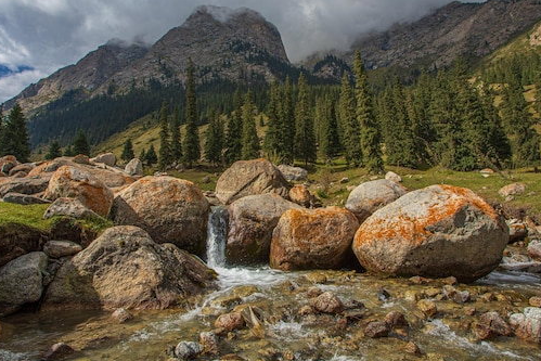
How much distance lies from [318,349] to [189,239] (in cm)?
1109

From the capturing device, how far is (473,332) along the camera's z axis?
9082 mm

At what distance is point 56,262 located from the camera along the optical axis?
11.6m

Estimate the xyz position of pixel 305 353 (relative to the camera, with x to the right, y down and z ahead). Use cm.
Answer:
(84, 420, 807)

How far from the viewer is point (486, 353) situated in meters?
8.07

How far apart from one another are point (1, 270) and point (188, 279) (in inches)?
228

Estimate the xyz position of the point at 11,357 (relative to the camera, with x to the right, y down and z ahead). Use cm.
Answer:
(-527, 359, 685)

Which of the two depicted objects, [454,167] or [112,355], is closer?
[112,355]

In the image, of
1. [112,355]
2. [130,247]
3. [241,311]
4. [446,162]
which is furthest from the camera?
[446,162]

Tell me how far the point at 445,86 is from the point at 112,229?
71473 millimetres

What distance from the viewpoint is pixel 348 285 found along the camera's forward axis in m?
13.5

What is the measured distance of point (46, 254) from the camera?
11.7m

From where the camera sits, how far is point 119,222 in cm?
1645

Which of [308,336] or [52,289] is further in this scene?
[52,289]

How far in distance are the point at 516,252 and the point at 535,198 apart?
709cm

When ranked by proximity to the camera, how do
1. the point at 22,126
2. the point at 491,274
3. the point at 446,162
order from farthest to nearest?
the point at 22,126
the point at 446,162
the point at 491,274

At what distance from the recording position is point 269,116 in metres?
79.4

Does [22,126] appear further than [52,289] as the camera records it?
Yes

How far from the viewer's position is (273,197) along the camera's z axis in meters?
20.1

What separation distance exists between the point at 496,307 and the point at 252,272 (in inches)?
399

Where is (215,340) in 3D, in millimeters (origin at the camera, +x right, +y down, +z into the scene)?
(-1369, 3976, 8275)

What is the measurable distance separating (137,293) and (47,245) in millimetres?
4025

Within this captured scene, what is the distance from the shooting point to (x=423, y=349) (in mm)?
8244
